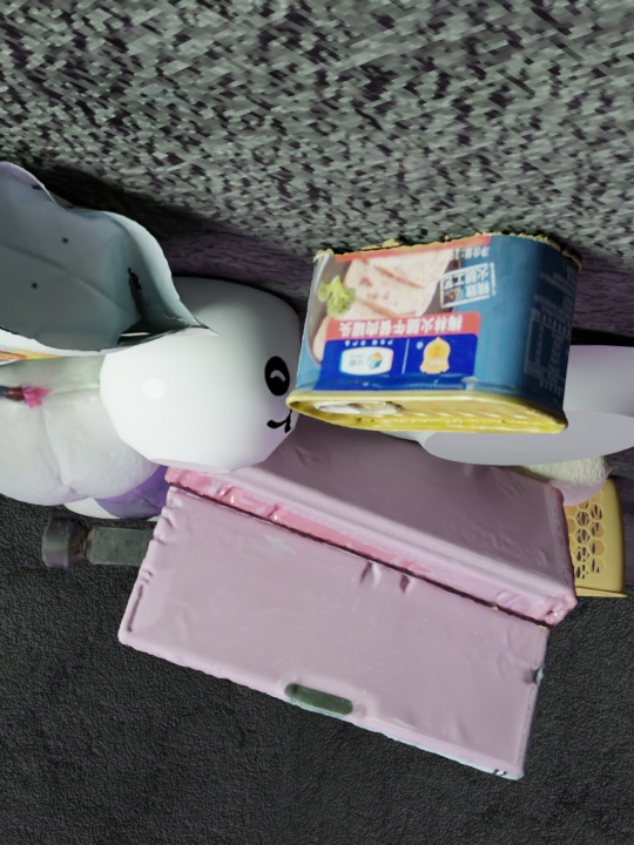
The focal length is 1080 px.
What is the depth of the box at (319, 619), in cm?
56.8
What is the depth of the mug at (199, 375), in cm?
49.6
